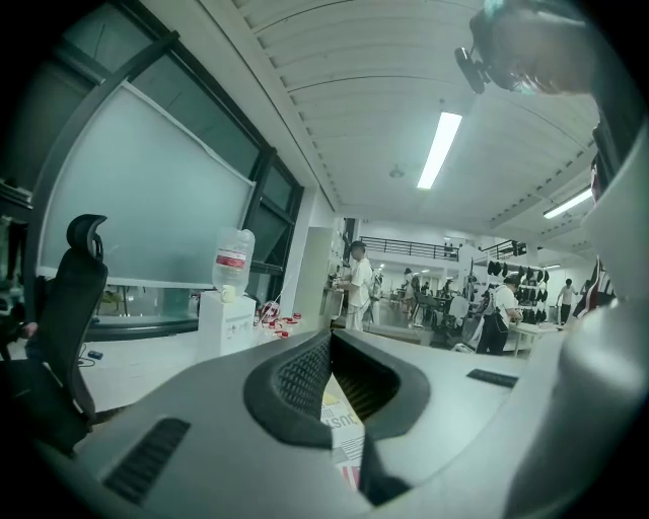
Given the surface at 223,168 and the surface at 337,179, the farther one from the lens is the surface at 337,179.
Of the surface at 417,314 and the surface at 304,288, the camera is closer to the surface at 304,288.
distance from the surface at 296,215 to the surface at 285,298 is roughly 1.36 m
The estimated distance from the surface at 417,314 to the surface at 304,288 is 3.71 m.
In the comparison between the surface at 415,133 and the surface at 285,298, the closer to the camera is the surface at 415,133.
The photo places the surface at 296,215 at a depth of 2.50 m.
